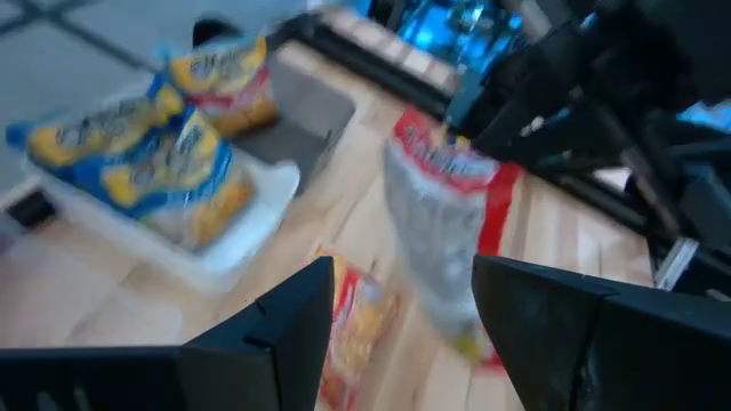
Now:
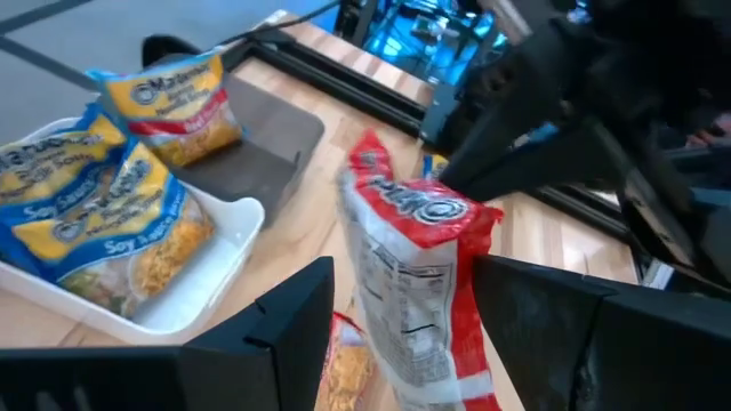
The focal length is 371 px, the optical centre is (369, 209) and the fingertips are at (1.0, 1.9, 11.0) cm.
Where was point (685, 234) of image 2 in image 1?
[671, 199]
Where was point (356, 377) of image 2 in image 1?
[374, 327]
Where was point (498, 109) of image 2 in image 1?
[518, 94]
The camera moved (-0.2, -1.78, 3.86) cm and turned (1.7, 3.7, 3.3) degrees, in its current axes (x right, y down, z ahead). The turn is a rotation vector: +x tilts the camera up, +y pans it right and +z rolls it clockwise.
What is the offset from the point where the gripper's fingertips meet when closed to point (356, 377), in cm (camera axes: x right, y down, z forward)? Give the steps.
Same point in image 1: (374, 327)
Lens distortion: small
Without the rotation = (374, 327) rotated by (-1.7, -3.7, -3.3) degrees = (357, 340)
Parallax in y = 340 − 377 = -37 px
Pixels from centre = 340 − 209 = 131 px
Depth = (focal length × move down − pixels from centre × move ahead) / parallax = (371 × (-1.78) − 131 × 3.86) / (-37) = (-660.38 − 505.66) / (-37) = -1166.04 / (-37) = 31.5 cm
Right of the camera = (x − centre x) × depth / focal length = (356 − 369) × 31.5 / 371 = -1.1 cm
Down from the camera = (y − centre y) × depth / focal length = (377 − 209) × 31.5 / 371 = 14.3 cm
Offset = (right, down, depth) − fingertips = (-1.1, 14.3, 31.5) − (1.0, 1.9, 11.0) = (-2.1, 12.4, 20.5) cm
Between the fingers? no
